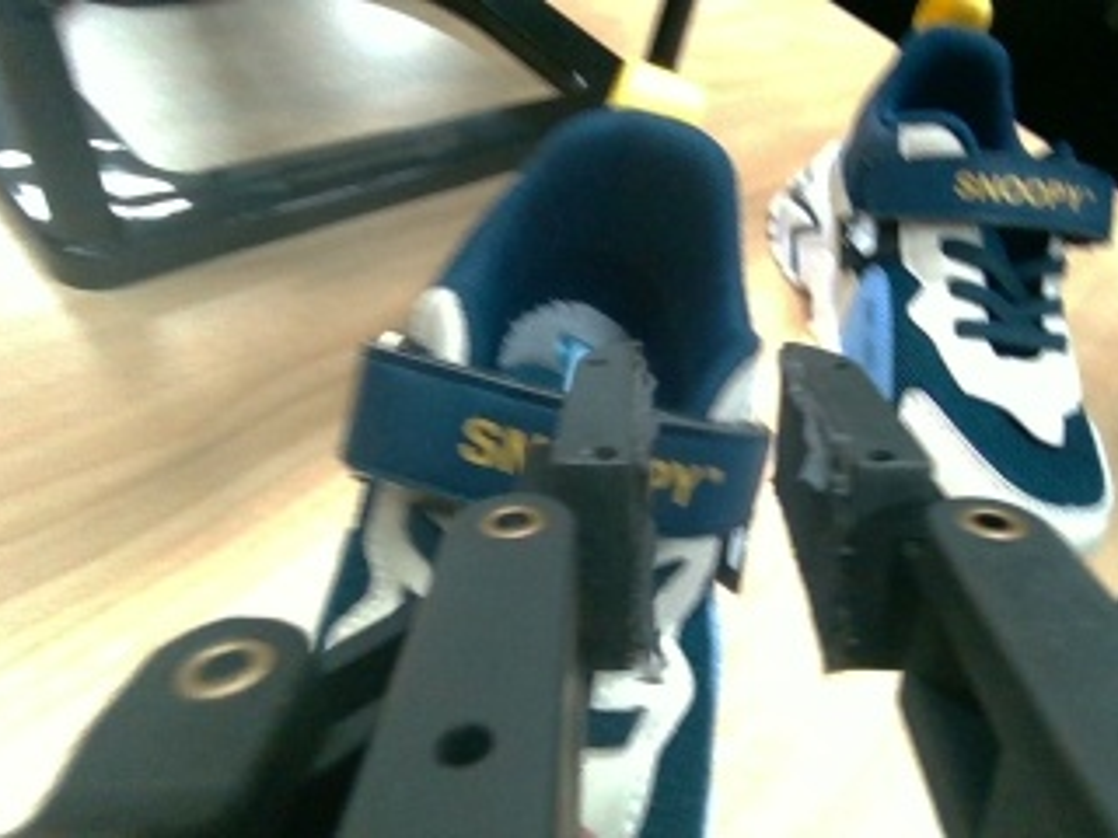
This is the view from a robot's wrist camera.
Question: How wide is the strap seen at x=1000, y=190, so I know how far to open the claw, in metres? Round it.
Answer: 0.02 metres

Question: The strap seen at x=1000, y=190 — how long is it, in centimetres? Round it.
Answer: 8 centimetres

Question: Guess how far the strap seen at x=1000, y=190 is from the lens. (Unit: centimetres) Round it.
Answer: 23 centimetres

